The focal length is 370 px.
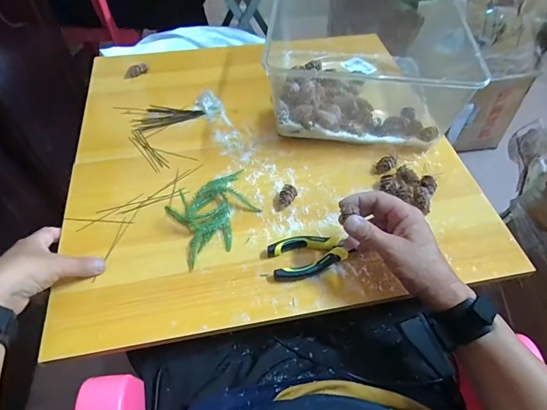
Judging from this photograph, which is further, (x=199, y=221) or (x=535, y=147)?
(x=535, y=147)

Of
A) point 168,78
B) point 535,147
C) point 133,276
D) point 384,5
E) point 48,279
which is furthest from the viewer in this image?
point 384,5

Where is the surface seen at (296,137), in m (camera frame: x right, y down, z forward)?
(0.038, -0.111, 0.611)

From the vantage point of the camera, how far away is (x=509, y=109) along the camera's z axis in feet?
3.770

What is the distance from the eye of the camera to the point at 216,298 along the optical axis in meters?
0.446

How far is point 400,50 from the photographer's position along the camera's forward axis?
39.26 inches

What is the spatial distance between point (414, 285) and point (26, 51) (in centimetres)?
91.6

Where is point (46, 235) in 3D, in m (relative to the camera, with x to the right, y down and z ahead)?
(-0.288, 0.039, 0.474)

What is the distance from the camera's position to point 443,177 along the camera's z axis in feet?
1.893

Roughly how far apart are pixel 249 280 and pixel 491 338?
10.34 inches

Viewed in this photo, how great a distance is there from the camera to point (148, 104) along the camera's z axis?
65.7 cm

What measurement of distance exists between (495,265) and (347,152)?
260 mm

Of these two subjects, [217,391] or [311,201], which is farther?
[311,201]

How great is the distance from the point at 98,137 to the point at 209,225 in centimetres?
25.8

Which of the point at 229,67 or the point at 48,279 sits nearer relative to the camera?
the point at 48,279

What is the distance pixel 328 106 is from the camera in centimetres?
60.2

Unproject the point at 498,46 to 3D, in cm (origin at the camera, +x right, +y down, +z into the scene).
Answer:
(62.2, -43.7, 102.5)

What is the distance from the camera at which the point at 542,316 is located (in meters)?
0.575

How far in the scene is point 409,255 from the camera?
1.244 ft

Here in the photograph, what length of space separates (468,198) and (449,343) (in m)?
0.244

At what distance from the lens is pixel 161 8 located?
114.2 cm

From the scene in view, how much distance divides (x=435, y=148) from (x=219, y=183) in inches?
14.06

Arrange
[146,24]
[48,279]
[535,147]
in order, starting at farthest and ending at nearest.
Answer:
[146,24] → [535,147] → [48,279]
